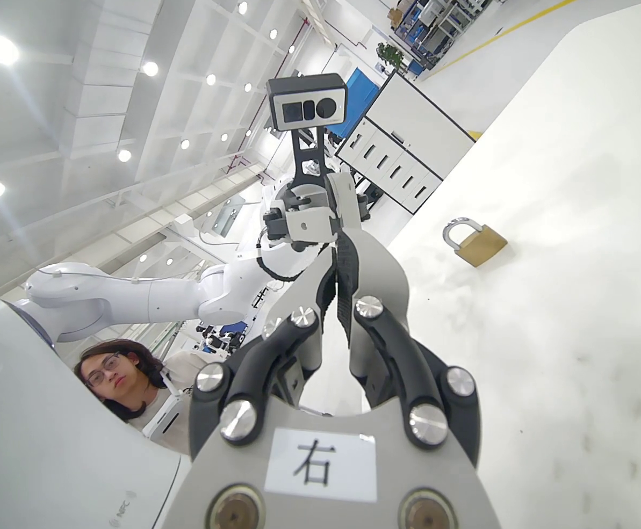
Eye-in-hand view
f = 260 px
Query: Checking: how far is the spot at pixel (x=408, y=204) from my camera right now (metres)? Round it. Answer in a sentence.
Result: The spot at pixel (x=408, y=204) sits 2.1 m from the camera.
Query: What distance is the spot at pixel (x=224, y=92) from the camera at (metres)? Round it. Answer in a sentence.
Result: In this image, the depth of the spot at pixel (x=224, y=92) is roughly 4.5 m.
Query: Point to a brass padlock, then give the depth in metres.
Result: (x=480, y=243), 0.3 m
